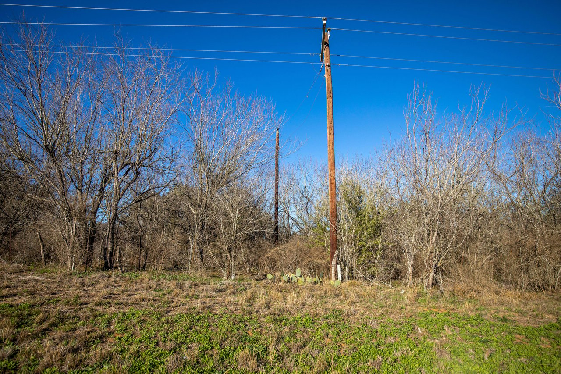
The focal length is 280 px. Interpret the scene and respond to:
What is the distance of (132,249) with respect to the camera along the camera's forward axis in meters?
14.1

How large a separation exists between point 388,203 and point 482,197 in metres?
4.78

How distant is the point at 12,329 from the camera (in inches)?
169

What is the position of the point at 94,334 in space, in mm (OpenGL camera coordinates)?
(-2908, -2308, -4441)

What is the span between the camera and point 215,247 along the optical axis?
1337 cm

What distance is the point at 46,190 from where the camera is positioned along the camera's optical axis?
9.82 m

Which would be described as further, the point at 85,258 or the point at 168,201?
the point at 168,201

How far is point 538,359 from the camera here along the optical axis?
4.12 metres

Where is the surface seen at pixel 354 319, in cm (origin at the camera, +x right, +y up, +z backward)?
(155, -279, -598)

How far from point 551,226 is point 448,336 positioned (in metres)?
8.24

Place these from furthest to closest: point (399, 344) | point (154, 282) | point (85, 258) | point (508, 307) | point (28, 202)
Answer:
1. point (28, 202)
2. point (85, 258)
3. point (154, 282)
4. point (508, 307)
5. point (399, 344)

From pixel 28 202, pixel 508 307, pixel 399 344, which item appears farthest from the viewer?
pixel 28 202

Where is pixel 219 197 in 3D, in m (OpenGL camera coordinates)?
(-2.78, -0.48, -12.93)

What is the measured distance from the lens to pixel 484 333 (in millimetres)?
5133

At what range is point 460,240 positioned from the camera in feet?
35.1

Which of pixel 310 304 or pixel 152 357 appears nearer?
pixel 152 357

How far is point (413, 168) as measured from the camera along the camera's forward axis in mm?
9367

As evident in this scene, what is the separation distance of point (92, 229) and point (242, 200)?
5.83 meters

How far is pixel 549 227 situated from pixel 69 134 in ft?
59.6

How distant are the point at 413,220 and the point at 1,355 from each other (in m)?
10.0

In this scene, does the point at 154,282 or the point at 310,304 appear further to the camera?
the point at 154,282

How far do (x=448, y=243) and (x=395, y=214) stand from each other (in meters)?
2.41

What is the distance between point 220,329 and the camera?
5051mm
